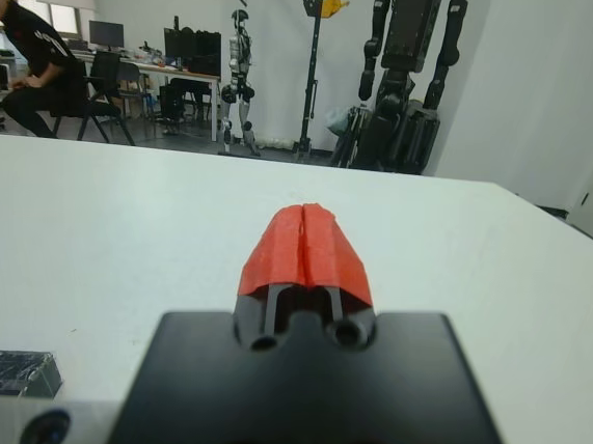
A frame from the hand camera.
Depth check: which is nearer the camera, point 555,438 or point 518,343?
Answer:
Point 555,438.
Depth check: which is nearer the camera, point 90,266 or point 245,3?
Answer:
Point 90,266.
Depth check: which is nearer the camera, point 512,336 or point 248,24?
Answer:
Point 512,336.
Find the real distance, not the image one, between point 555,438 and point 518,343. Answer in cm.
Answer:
About 8.3 cm.
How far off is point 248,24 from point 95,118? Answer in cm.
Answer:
About 156.4 cm.
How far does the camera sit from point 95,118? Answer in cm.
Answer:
About 254.4 cm.
